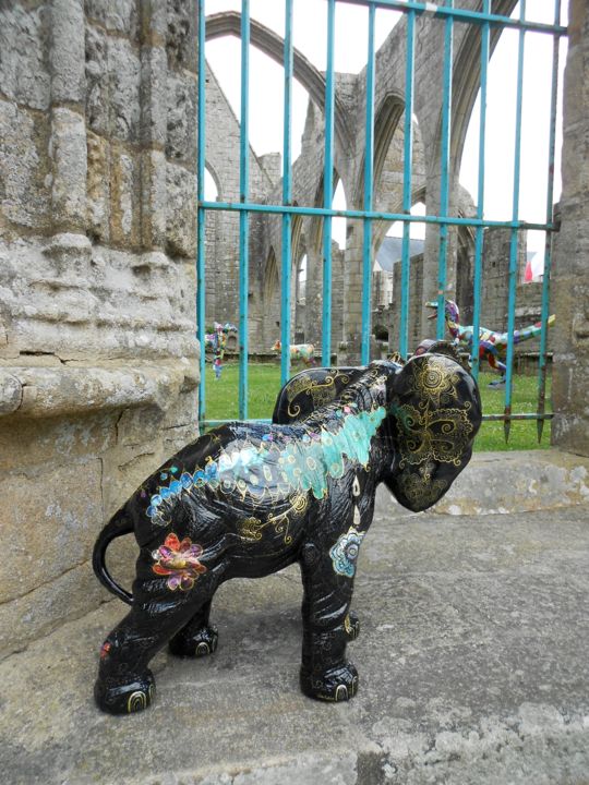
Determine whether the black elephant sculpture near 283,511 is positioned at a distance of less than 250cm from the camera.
yes

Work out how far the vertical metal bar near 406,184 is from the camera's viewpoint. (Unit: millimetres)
Estimated at 2372mm.

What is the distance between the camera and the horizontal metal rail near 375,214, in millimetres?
Maybe 2300mm.

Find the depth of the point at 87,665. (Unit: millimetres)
Depth: 1428mm.

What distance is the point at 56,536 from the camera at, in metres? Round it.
Depth: 1.52m.

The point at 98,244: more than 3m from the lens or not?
no

